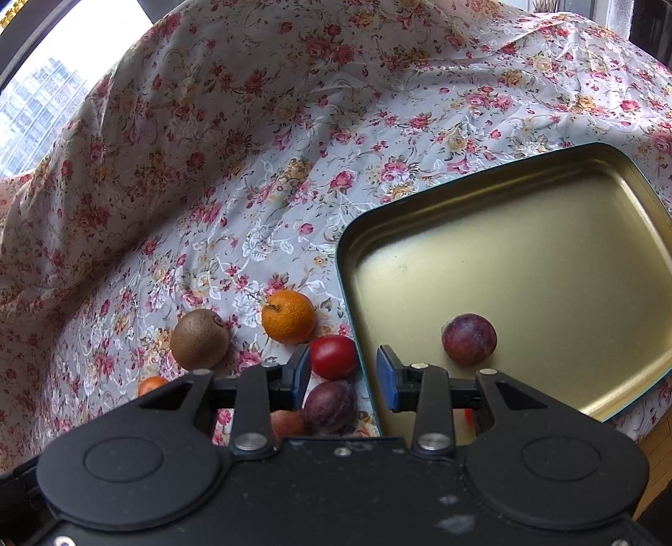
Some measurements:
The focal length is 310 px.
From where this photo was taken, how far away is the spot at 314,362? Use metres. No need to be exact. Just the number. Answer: 0.22
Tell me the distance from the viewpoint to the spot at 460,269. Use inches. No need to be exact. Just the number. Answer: 9
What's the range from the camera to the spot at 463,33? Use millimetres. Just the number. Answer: 329
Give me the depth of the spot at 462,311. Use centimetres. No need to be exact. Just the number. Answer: 22
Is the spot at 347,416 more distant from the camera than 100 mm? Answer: Yes.
